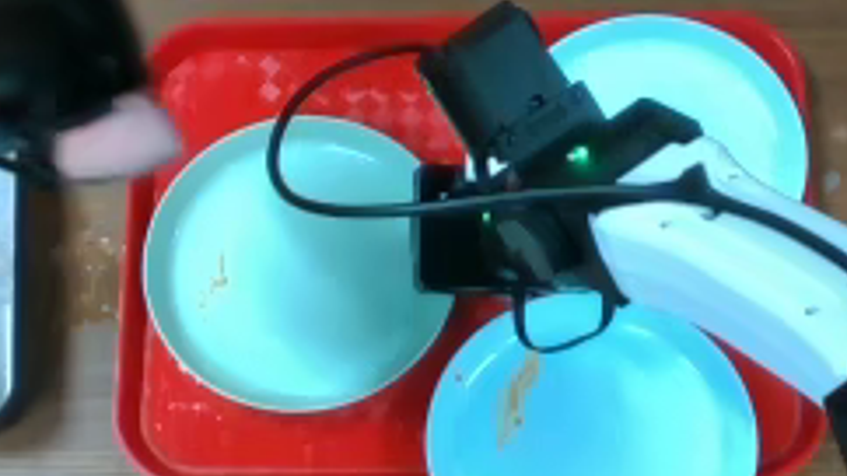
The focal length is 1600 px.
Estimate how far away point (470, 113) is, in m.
0.747
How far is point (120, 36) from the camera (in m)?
0.677
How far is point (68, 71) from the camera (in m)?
0.673
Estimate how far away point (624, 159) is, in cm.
66.7
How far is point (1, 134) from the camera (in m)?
0.687
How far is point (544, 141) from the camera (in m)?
0.729
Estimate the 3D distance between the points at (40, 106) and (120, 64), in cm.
3.8
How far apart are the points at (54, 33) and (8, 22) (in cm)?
4.6
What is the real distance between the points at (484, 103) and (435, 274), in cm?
12.6
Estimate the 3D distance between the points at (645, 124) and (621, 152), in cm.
2.0
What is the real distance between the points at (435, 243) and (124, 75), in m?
0.210
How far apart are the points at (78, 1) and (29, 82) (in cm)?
5.6
